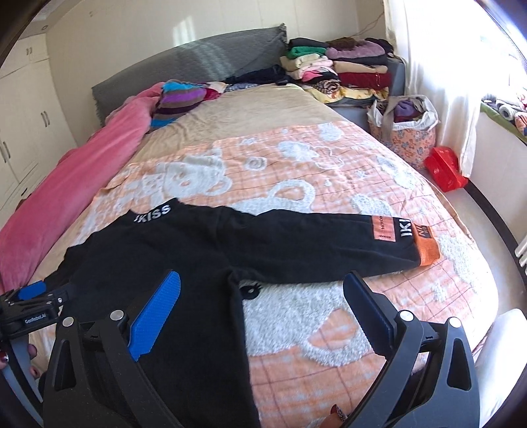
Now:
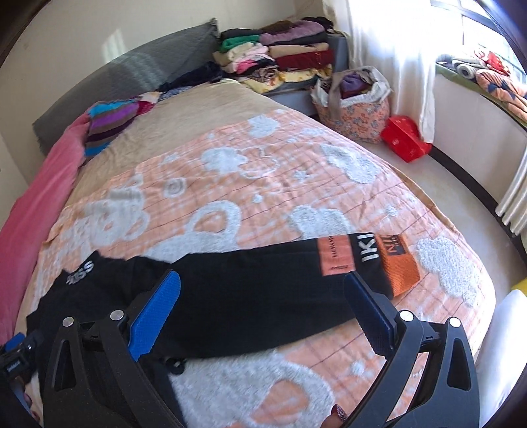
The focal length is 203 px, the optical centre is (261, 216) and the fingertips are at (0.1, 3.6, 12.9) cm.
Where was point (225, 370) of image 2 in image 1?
[296, 296]
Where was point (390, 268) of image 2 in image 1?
[419, 244]
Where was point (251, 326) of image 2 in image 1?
[322, 262]
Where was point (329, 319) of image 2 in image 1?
[375, 268]
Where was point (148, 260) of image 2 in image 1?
[233, 211]
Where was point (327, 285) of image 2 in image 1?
[376, 245]
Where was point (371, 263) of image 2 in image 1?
[406, 238]
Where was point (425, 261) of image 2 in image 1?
[444, 250]
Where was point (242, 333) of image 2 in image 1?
[315, 266]
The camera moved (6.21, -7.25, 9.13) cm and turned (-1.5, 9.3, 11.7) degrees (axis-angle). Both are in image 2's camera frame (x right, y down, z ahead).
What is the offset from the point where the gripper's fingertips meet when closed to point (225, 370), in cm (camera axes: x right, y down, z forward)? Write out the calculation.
Same point in image 1: (296, 296)
Lens distortion: too large to triangulate
Depth by eye ≈ 16.6 cm
Right of the camera ≈ -3.8 cm
Down from the camera ≈ 16.3 cm
From the fingertips = (right, down, depth) - fingertips = (-3.8, 16.3, 16.6) - (0.1, 3.6, 12.9) = (-3.9, 12.7, 3.7) cm
Between the fingers? no
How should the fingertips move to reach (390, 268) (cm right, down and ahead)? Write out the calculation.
Same point in image 1: (419, 244)
Lens distortion: too large to triangulate
Depth by eye ≈ 20.1 cm
Right of the camera ≈ 15.4 cm
Down from the camera ≈ 6.2 cm
From the fingertips = (right, down, depth) - fingertips = (15.4, 6.2, 20.1) - (0.1, 3.6, 12.9) = (15.3, 2.6, 7.2) cm
Between the fingers? no
